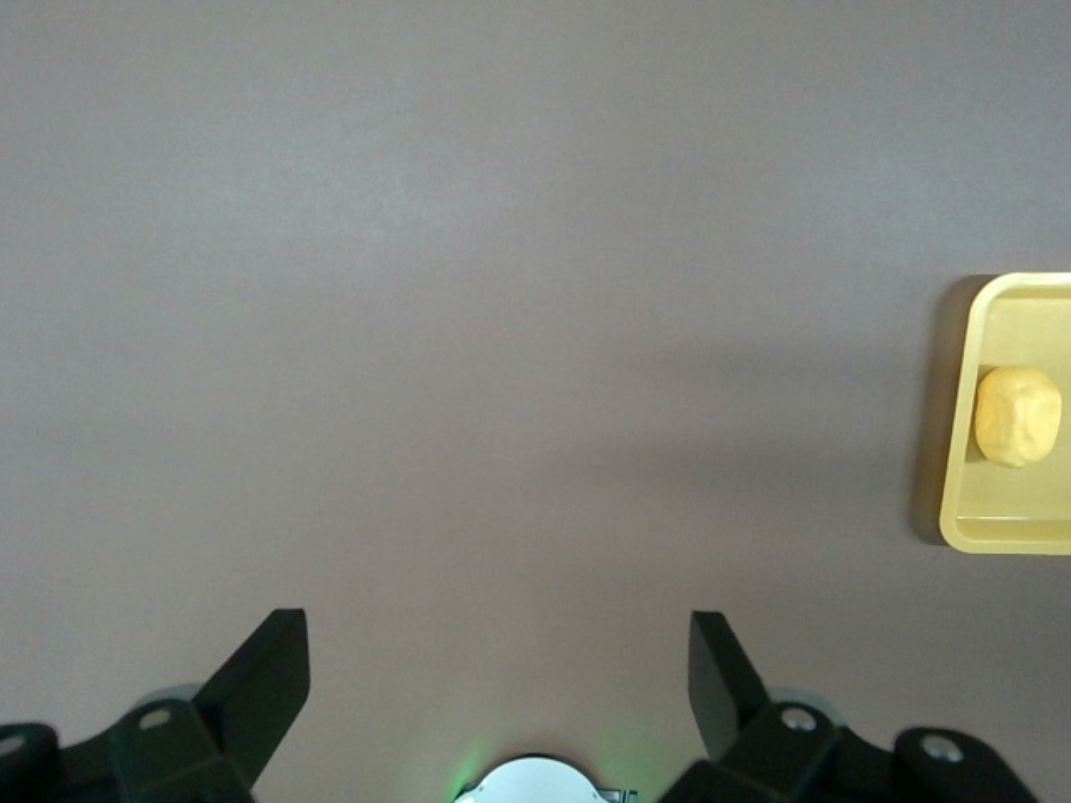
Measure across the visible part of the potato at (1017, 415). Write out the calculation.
Physical span ≈ 8.9 cm
Opposite edges: (1012, 467), (1022, 369)
Span in the image = √((1022 - 1012)² + (467 - 369)²) = 99 px
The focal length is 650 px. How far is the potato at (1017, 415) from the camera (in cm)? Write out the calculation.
Distance = focal length × physical span / span in the image = 650 × 8.9 / 99 = 58.4 cm
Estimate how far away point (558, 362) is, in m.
0.619
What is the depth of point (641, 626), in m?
0.675
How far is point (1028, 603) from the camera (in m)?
0.646
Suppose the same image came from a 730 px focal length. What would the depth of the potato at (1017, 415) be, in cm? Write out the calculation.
Distance = focal length × physical span / span in the image = 730 × 8.9 / 99 = 65.6 cm
